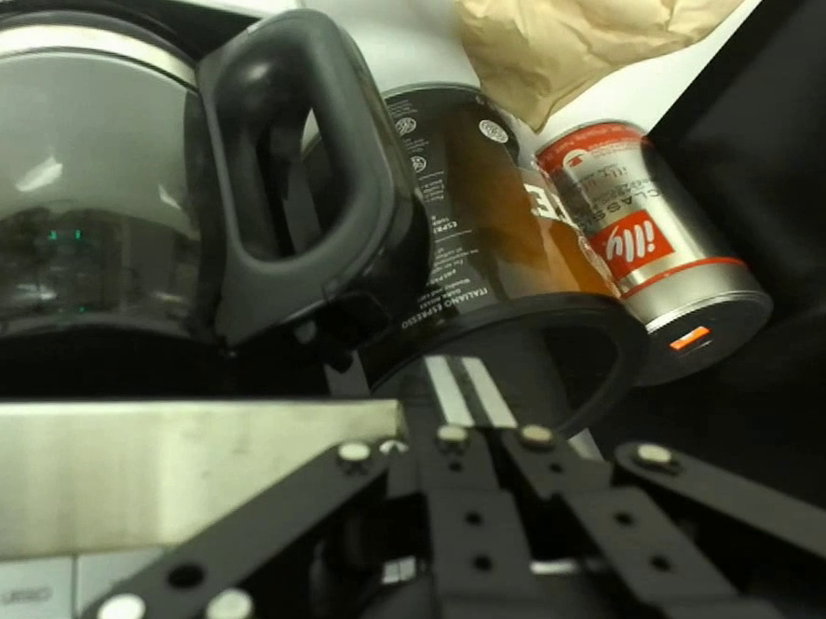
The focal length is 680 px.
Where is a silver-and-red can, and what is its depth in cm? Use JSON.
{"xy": [694, 294], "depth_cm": 35.1}
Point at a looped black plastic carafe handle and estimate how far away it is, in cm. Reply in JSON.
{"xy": [288, 71], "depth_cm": 25.4}
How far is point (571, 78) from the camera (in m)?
0.32
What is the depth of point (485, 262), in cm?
30.2
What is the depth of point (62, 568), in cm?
12.1
